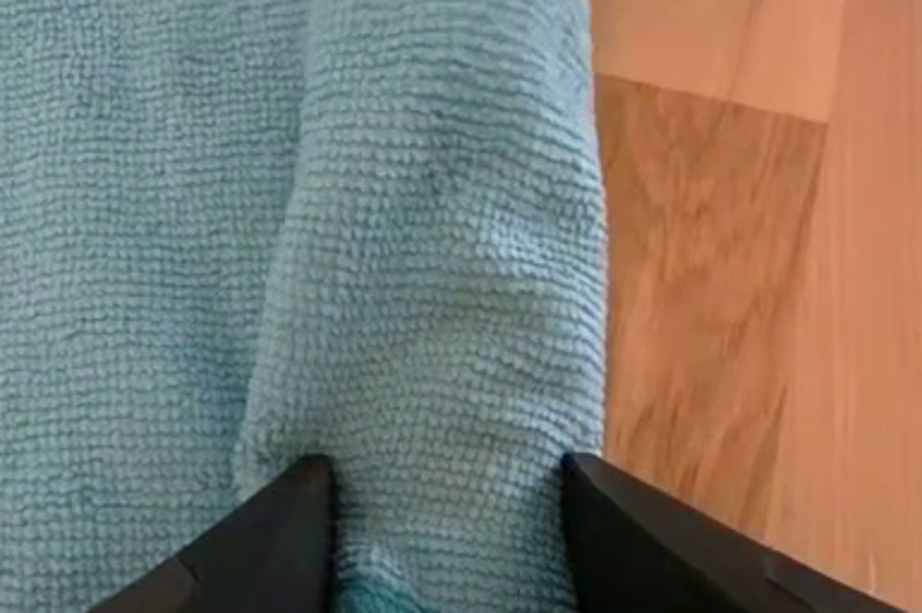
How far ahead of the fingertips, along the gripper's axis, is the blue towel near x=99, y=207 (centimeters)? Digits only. 2.4
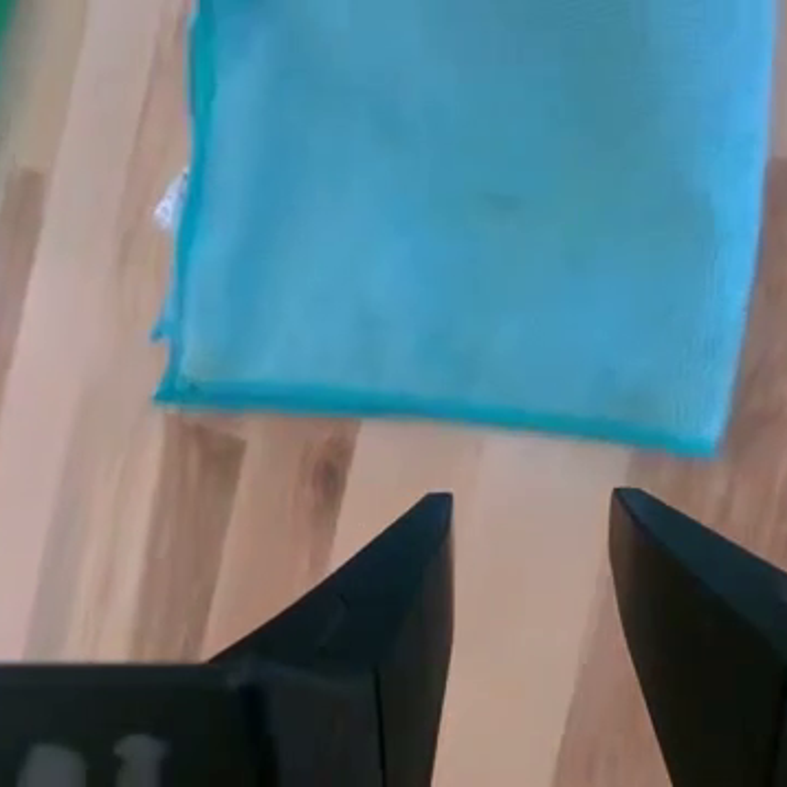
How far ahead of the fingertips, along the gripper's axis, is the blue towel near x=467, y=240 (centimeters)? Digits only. 11.5
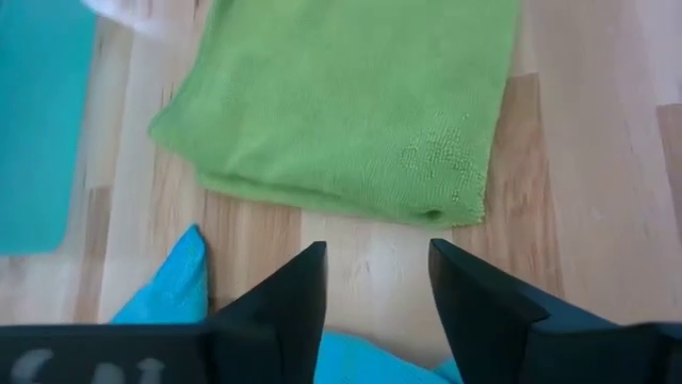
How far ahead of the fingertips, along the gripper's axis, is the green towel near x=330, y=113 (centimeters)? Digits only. 11.9
